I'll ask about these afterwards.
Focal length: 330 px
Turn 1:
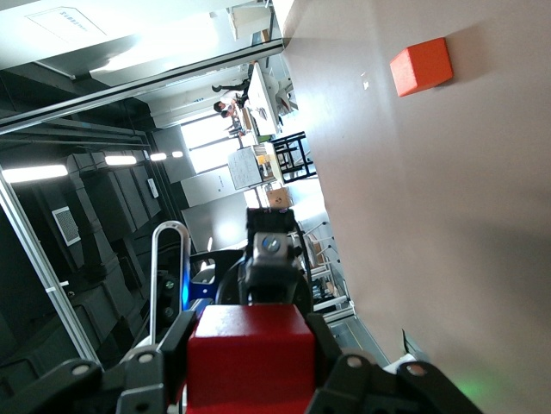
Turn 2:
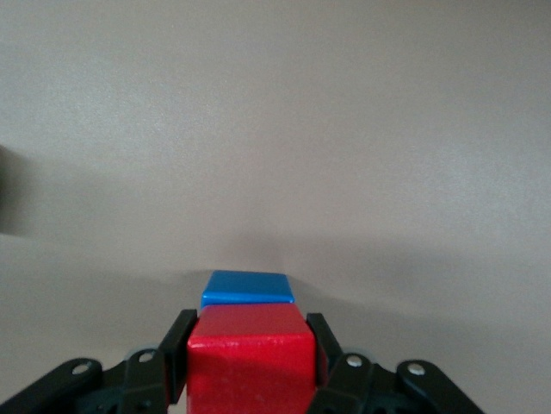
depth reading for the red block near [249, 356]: 5.2 in.
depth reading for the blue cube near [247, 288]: 7.4 in.
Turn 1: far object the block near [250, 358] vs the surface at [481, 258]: The surface at [481, 258].
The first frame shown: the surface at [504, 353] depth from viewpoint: 18.3 in.
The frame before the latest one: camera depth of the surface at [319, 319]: 5.7 in.
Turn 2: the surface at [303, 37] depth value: 8.6 in.
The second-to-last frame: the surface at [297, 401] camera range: 5.0 in.
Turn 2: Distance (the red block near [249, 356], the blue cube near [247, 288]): 2.3 in.
